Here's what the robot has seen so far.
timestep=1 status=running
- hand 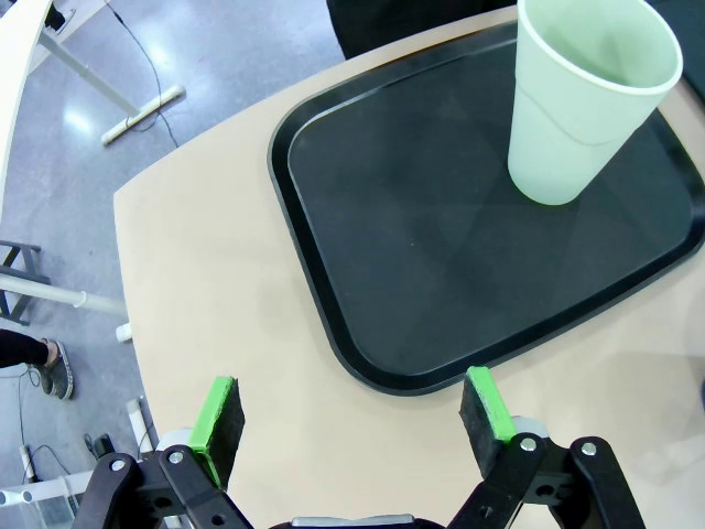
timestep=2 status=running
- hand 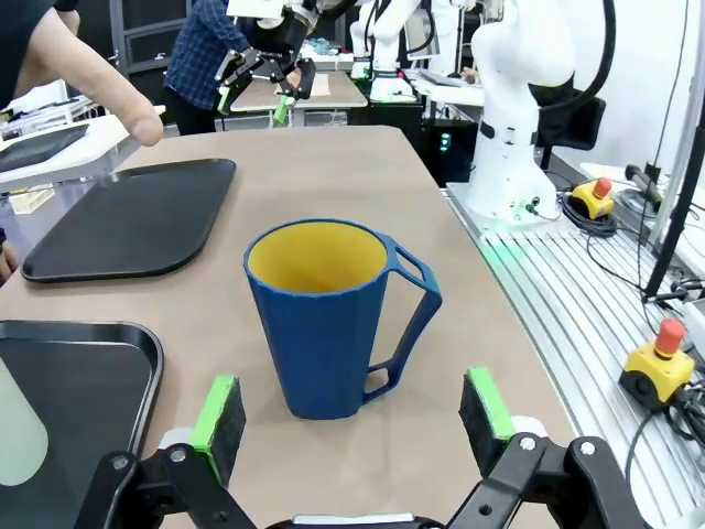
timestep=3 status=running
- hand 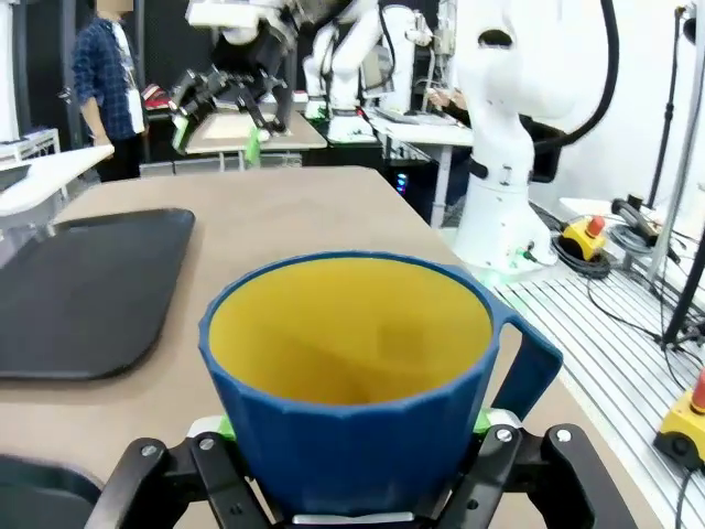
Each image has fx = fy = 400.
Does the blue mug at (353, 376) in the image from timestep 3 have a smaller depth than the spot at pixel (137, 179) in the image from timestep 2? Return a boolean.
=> true
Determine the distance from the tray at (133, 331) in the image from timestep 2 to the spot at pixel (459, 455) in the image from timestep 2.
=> about 27.5 cm
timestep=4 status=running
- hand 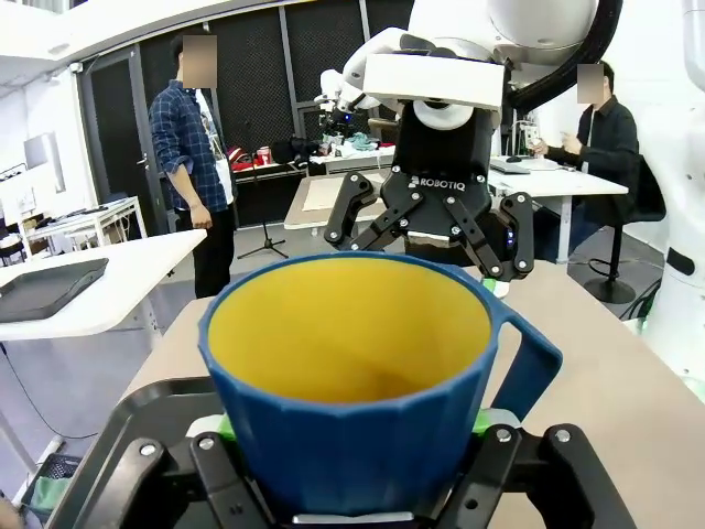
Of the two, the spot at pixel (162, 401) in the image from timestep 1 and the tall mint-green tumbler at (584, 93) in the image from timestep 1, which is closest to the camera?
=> the tall mint-green tumbler at (584, 93) in the image from timestep 1
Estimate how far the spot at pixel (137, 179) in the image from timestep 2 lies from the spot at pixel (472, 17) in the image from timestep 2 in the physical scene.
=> about 480.9 cm
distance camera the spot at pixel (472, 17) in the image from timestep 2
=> about 398.6 cm
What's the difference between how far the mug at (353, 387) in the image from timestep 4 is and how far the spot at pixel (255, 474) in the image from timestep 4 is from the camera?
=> about 5.3 cm
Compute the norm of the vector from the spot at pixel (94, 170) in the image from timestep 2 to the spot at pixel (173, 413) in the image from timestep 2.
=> about 88.5 cm
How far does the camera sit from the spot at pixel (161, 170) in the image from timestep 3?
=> about 386.1 cm
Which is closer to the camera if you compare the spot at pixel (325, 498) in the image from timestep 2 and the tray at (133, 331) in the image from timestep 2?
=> the spot at pixel (325, 498) in the image from timestep 2
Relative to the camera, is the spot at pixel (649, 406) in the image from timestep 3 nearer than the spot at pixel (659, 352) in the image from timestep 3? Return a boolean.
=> true
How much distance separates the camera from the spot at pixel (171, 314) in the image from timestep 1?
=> about 33.3 cm
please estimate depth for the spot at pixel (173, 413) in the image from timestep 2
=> about 25.4 cm
